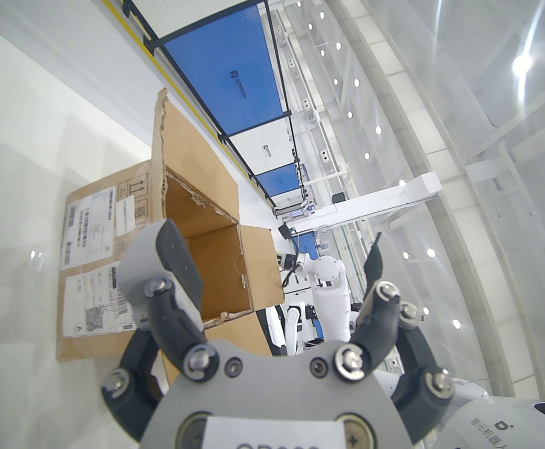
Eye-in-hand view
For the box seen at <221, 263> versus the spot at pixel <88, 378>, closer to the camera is the spot at pixel <88, 378>.
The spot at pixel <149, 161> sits 0.27 m from the camera.
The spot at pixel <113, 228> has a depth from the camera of 0.26 m.
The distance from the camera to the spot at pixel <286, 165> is 4.18 m.
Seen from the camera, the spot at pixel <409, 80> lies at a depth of 4.74 m.
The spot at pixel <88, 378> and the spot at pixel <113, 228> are 0.21 m apart.
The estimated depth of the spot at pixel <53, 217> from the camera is 0.27 m.
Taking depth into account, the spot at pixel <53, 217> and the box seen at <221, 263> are 0.31 m apart.
